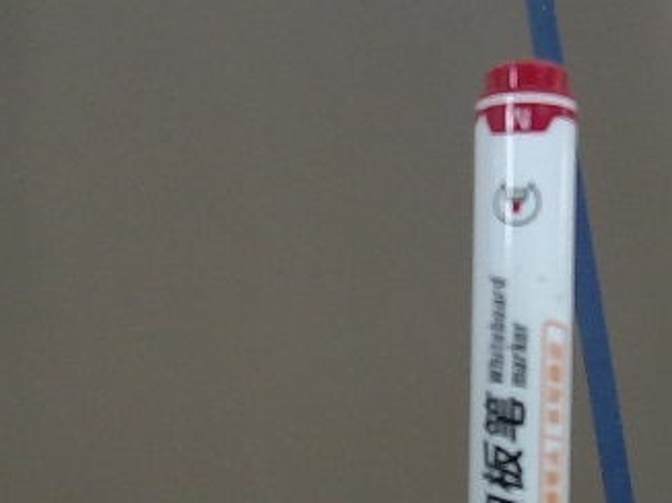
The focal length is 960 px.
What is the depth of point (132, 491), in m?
0.325
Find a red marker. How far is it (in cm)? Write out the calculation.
Position in the image: (526, 137)
Edge pixels: (471, 439), (568, 441)
Apparent span = √((568 - 471)² + (441 - 439)²) = 97 px
Real span ≈ 1.2 cm
Distance = focal length · real span / apparent span = 960 · 1.2 / 97 = 11.9 cm
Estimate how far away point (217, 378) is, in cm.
32.9
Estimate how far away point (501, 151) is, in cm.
11.6
